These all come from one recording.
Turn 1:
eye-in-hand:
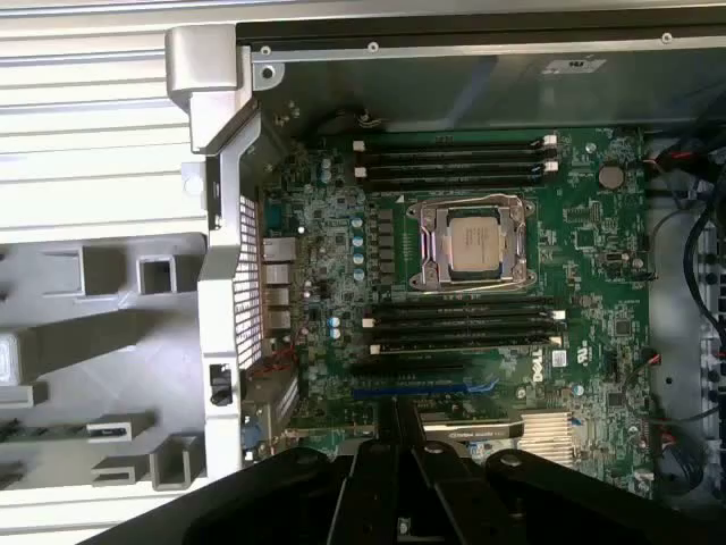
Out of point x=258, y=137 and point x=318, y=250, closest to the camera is point x=258, y=137.
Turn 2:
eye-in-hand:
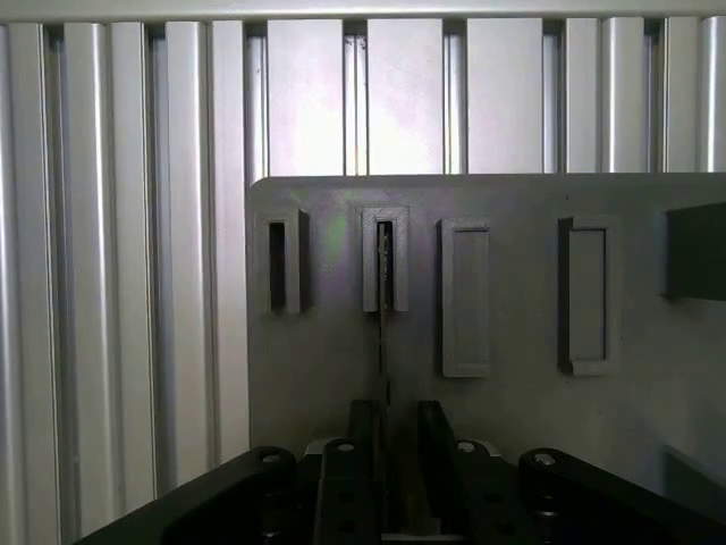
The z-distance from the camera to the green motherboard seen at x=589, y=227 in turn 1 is 35.5 centimeters.
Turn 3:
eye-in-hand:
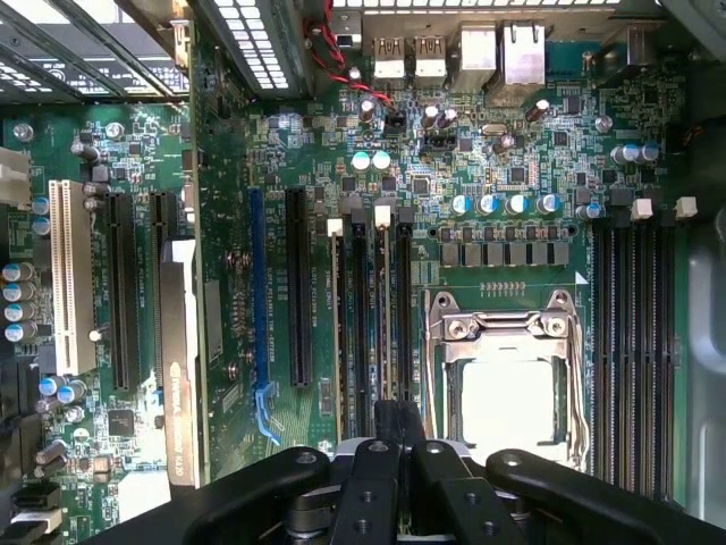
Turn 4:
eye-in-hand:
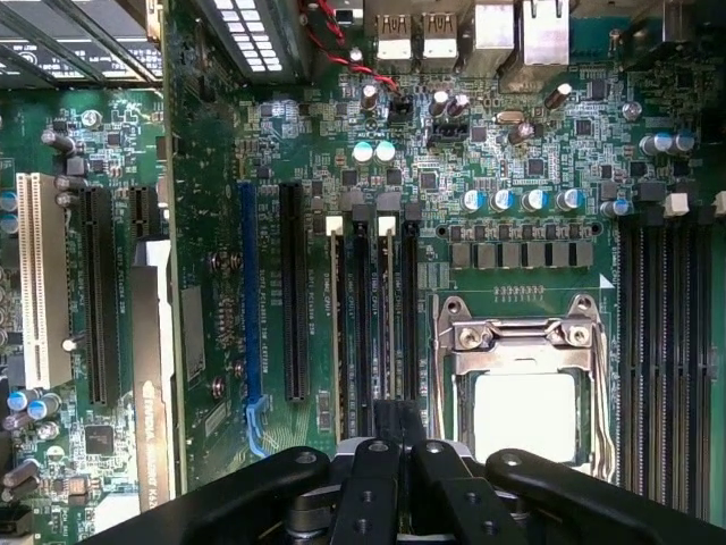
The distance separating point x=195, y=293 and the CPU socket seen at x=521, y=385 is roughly 13.5 centimeters.
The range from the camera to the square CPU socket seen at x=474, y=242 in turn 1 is 35.0 centimeters.
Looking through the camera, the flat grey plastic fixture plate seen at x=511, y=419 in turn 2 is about 17.2 centimeters away.
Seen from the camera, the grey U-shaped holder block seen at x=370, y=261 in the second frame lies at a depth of 15.3 centimeters.
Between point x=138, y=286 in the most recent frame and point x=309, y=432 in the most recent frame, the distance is 10.4 centimeters.
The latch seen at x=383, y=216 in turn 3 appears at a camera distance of 19.1 centimeters.
